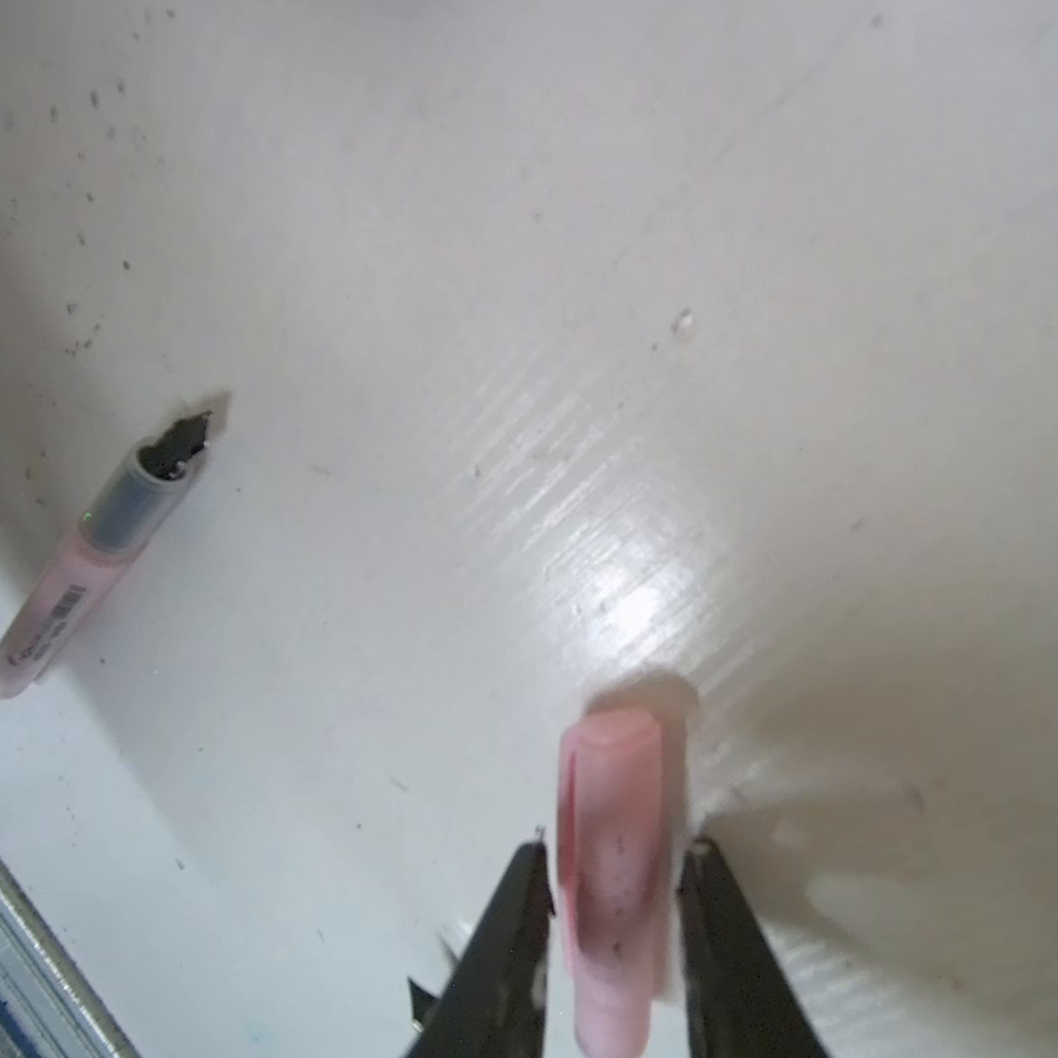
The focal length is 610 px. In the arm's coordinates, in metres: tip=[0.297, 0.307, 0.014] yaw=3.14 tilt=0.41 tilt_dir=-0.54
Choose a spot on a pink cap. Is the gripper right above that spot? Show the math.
Pink cap: at (614, 747)
Going straight down, the gripper lands at: (608, 878)
Offset right in the picture ≈ 0.002 m
Offset up in the picture ≈ 0.023 m
Picture right, in the arm's axes = (cos(yaw), sin(yaw)) = (cos(3.14), sin(3.14)) = (-1.000, 0.002)
Picture up, in the arm's axes = (-sin(yaw), cos(yaw)) = (-0.002, -1.000)
Move = offset right × picture right + offset up × picture up = 0.002 × (-1.000, 0.002) + 0.023 × (-0.002, -1.000) = (-0.002, -0.023) m
Target = tip + move = (0.297, 0.307) + (-0.002, -0.023) = (0.295, 0.284) m
Distance to move = √((-0.002)² + (-0.023)²) = 0.023 m
Lined up (within 0.02 m)? 0.023 ≥ 0.02, so no
